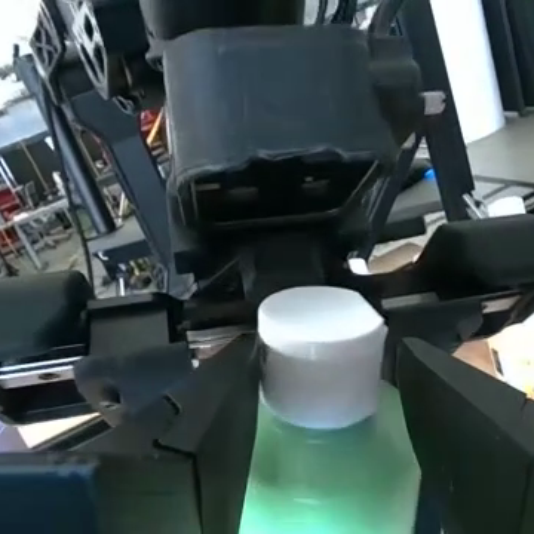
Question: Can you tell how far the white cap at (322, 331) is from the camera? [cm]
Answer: 9.8cm.

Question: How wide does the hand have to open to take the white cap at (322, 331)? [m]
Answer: 0.024m.

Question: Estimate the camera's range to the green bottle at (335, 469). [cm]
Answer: 9.8cm.

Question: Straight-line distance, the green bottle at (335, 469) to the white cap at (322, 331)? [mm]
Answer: 28mm.

